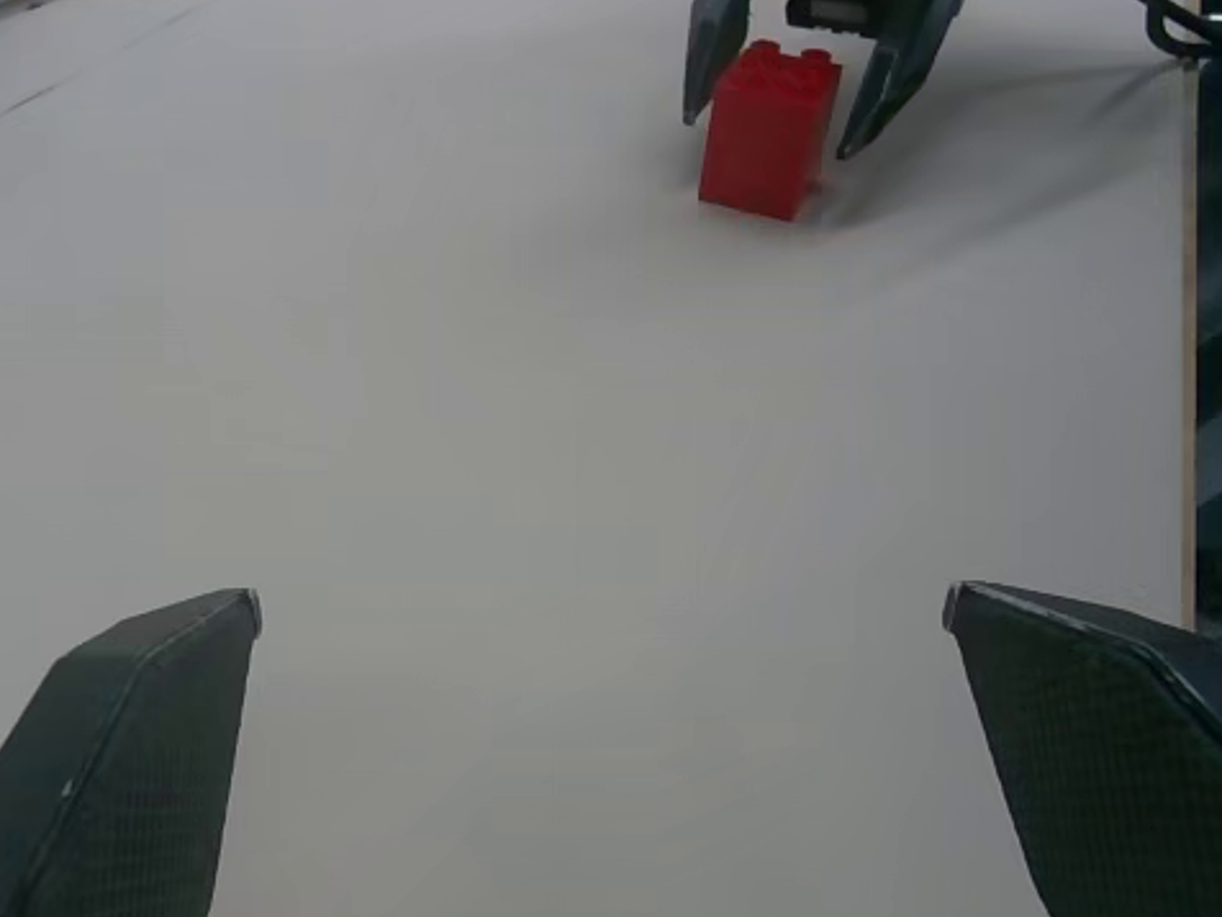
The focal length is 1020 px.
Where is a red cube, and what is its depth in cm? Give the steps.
Position in the image: (776, 98)
Edges: (748, 211), (784, 54)
Size in pixels = √((784 - 748)² + (211 - 54)²) = 161 px
True size ≈ 4.5 cm
Distance = focal length × true size / size in pixels = 1020 × 4.5 / 161 = 28.5 cm
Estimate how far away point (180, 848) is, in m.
0.08
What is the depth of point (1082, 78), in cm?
34.5
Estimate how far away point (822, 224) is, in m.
0.29
